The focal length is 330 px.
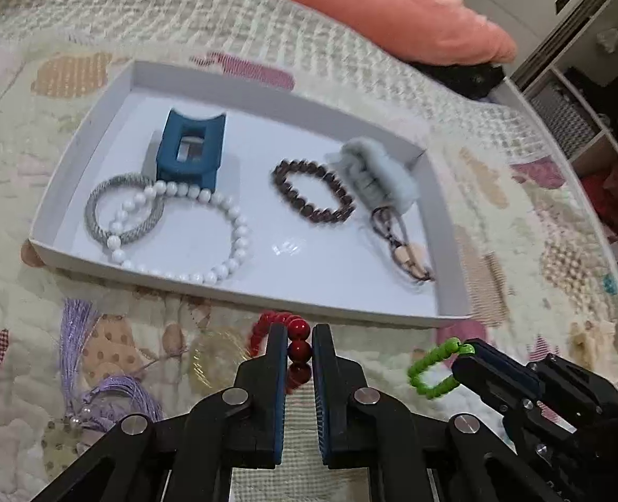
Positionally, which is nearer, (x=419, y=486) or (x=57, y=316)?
(x=419, y=486)

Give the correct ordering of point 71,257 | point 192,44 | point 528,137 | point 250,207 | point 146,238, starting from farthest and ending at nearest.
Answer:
point 528,137, point 192,44, point 250,207, point 146,238, point 71,257

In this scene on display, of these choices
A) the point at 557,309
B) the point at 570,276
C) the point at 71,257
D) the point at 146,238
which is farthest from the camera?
the point at 570,276

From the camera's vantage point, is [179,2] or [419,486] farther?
[179,2]

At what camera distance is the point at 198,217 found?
9.08 inches

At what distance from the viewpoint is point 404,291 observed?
0.281 meters

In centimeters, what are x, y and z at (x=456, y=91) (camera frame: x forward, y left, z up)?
(65.5, -35.5, 38.1)

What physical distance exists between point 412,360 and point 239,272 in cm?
15.9

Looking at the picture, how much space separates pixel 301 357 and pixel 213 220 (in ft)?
0.492

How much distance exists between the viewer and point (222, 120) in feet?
0.796

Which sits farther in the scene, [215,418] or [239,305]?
[239,305]

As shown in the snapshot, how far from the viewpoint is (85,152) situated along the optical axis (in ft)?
0.665

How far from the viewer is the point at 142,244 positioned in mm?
203

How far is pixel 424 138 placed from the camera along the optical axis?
1.470 feet

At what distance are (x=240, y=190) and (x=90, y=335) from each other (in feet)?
0.524

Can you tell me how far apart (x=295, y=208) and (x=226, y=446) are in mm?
221

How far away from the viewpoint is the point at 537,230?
18.52 inches

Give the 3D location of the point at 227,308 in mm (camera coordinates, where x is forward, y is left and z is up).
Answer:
(210, 54, -38)

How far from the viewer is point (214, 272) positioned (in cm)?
21.3

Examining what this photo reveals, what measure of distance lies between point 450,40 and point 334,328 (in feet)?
2.187

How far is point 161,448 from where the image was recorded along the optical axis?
63 mm

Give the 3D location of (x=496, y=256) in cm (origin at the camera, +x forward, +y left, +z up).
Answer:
(37.2, -24.3, -0.6)

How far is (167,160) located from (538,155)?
0.684 m
